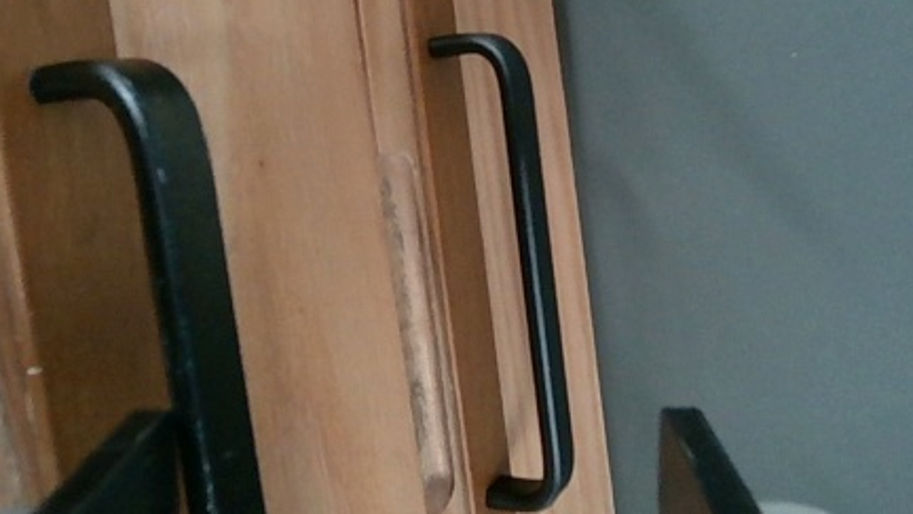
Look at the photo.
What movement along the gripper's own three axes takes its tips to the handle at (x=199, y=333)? 1.4 inches to the left, 0.9 inches up, 0.5 inches back
